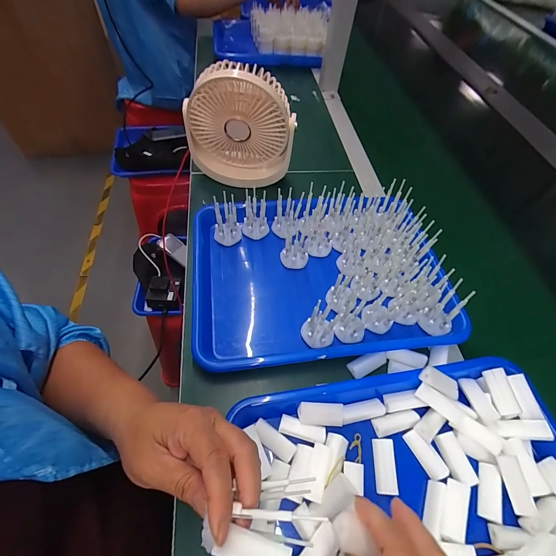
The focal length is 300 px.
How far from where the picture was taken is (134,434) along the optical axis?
21.5 cm

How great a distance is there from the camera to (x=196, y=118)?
42.3cm

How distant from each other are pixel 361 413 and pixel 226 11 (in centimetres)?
103.1

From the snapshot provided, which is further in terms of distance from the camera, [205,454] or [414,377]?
[414,377]

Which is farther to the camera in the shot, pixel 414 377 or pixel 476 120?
pixel 476 120

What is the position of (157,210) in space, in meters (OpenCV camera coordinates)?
(-0.384, -0.214, 0.948)

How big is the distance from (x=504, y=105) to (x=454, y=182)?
30.7cm

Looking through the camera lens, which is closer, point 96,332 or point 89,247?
point 96,332

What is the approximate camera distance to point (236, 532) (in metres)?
0.183

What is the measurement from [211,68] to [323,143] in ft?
1.634

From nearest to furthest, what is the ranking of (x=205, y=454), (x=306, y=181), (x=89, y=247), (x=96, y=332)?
(x=205, y=454), (x=96, y=332), (x=306, y=181), (x=89, y=247)

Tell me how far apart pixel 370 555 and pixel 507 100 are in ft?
4.918

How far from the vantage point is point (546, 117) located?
1.221 m

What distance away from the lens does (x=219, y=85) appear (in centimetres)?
40.8

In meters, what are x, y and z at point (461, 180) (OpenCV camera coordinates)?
(0.756, -0.403, 1.228)

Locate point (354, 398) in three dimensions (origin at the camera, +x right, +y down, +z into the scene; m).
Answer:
(0.083, 0.130, 0.321)

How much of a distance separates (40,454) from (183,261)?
0.599 meters

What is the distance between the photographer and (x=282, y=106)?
0.399m

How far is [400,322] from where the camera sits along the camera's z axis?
38.0 cm

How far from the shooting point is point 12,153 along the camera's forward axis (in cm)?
136.0

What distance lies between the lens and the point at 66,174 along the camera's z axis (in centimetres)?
146.1

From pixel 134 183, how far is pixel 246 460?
0.871 metres

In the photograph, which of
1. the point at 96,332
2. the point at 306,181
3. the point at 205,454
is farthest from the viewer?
the point at 306,181
